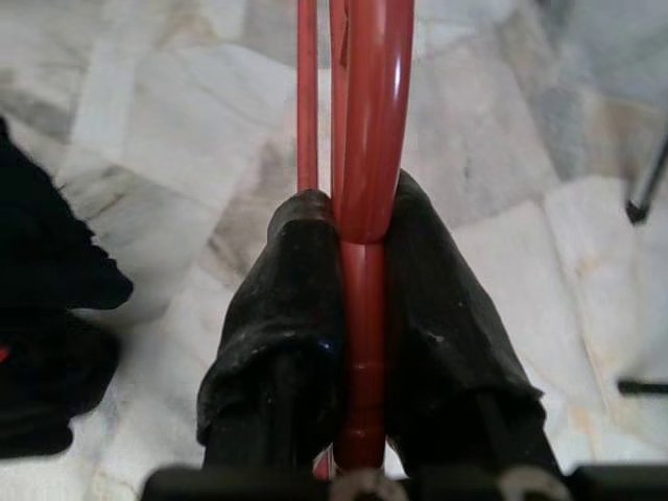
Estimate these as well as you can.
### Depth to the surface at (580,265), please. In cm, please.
The range from the camera to the surface at (580,265) is 65.2 centimetres.

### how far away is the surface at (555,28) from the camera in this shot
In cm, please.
Measured from the camera, the surface at (555,28) is 79.3 centimetres away.

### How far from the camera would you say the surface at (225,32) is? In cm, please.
Along the camera's viewing axis, the surface at (225,32) is 84.9 centimetres out.

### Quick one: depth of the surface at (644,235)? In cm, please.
The surface at (644,235) sits 65.3 centimetres from the camera.

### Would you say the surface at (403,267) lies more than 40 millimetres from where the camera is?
Yes

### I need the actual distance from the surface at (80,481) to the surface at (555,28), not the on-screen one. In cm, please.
Straight-line distance, the surface at (80,481) to the surface at (555,28): 113.9 centimetres.

